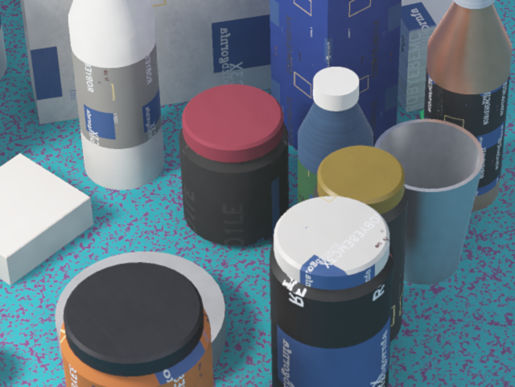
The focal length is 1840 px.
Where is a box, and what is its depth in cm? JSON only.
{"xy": [36, 216], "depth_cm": 129.7}
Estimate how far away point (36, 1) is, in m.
1.34
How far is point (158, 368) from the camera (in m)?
1.05
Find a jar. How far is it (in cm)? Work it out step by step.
Position in the image: (234, 164)
Endpoints: (232, 84), (236, 245)
Apparent size = √((236 − 232)² + (245 − 84)²) = 161 px
Actual size ≈ 11.3 cm
Depth = focal length × actual size / apparent size = 1840 × 11.3 / 161 = 129.1 cm
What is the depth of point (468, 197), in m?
1.23
